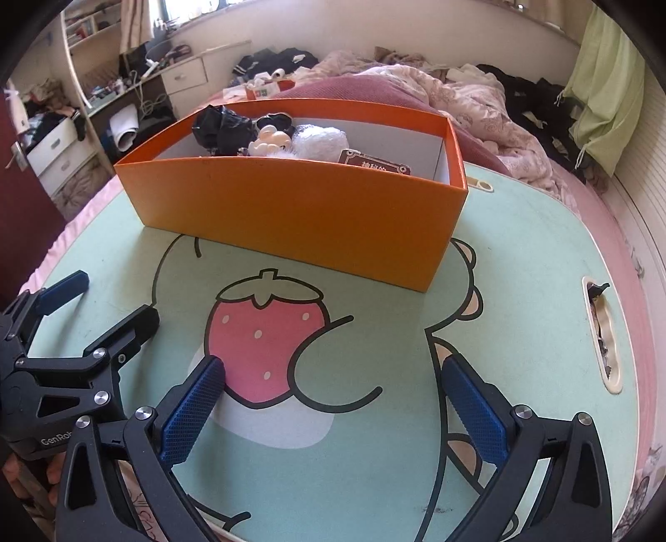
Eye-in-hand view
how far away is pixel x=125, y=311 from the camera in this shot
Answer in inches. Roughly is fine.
Depth: 5 in.
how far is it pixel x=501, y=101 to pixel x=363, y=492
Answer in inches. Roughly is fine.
Somewhere around 34 in.
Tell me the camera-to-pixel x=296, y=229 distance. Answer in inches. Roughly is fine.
I'd say 5 in.
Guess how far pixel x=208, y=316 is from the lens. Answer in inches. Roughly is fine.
Pixel x=208, y=316 sits about 5 in away.
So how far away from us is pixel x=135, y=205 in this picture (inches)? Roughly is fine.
I'd say 6 in.
